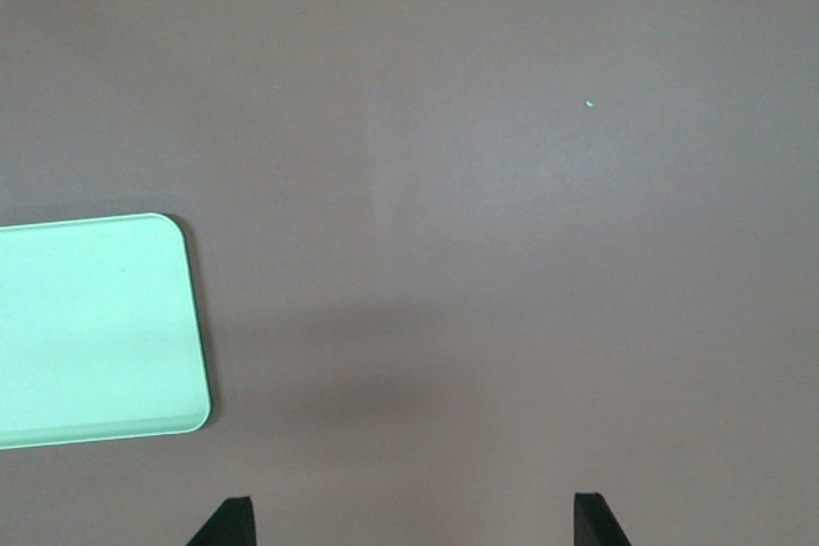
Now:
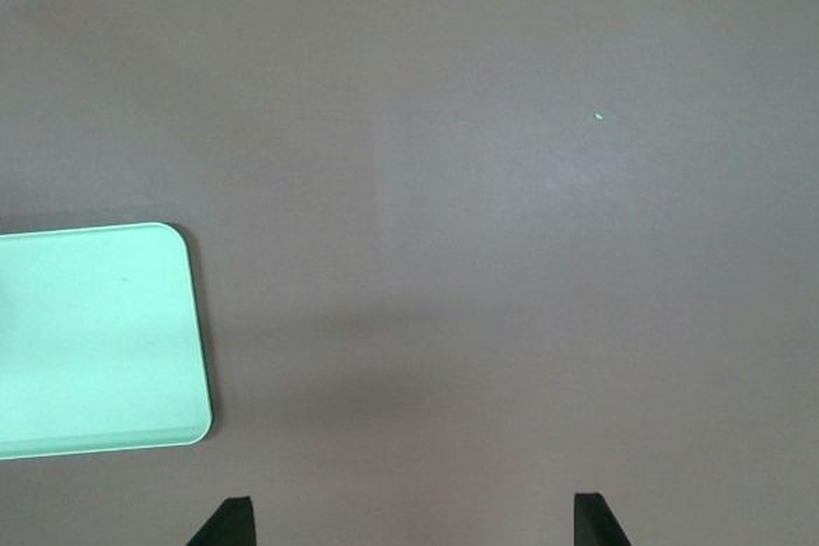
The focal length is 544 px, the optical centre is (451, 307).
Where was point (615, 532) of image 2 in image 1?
on the gripper
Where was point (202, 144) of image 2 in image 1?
[197, 136]
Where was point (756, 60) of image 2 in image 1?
[744, 47]
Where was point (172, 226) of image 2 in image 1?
[169, 216]
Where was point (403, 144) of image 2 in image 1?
[396, 134]
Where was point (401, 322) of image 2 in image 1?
[396, 310]
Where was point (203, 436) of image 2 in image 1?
[202, 423]
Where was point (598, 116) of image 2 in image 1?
[588, 104]
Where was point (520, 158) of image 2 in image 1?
[511, 146]
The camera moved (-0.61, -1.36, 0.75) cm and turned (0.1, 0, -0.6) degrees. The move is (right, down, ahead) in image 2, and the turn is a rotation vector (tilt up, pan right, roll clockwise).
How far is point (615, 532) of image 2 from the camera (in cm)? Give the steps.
Same point in image 1: it moves with the camera, so can't triangulate
Depth by eye ≈ 12.3 cm
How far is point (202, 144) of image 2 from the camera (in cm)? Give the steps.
Same point in image 1: (197, 136)
Lens distortion: small
Without the rotation = (197, 136) rotated by (-0.1, 0, 0.6) degrees = (199, 134)
Parallax in y = 134 − 144 = -10 px
Pixels from centre = 134 − 307 = -173 px
Depth = (focal length × move down − pixels from centre × move ahead) ÷ parallax = (544 × (-1.36) − (-173) × 0.75) ÷ (-10) = (-739.84 − (-129.75)) ÷ (-10) = -610.09 ÷ (-10) = 61.0 cm
